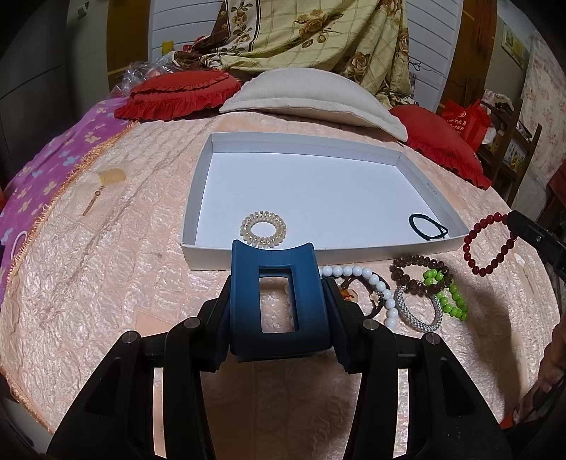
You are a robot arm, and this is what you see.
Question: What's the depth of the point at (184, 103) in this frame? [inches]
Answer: Roughly 14.9 in.

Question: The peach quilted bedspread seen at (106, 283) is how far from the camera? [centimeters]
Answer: Roughly 14.2 cm.

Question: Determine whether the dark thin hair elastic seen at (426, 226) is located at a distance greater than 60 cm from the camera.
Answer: Nope.

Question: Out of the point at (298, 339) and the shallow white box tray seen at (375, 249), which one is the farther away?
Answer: The shallow white box tray seen at (375, 249).

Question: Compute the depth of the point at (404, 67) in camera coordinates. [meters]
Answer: Roughly 0.705 m.

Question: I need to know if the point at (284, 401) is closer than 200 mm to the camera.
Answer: Yep.

